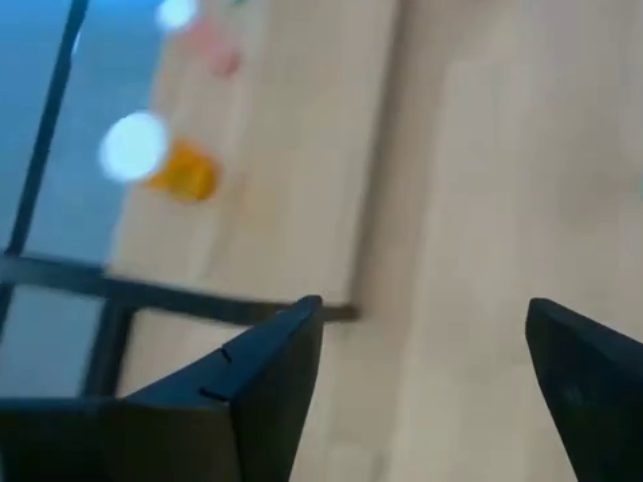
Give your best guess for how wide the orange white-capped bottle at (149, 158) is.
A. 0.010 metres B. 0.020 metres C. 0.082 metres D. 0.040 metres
D
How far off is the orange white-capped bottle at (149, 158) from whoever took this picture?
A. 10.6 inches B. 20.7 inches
A
